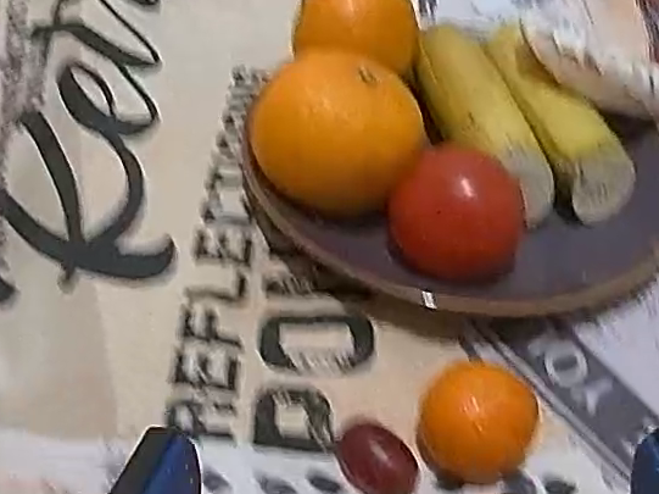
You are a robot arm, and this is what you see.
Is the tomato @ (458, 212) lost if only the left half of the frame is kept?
yes
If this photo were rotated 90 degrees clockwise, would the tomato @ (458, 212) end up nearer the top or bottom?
bottom
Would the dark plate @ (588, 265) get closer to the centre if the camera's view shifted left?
no
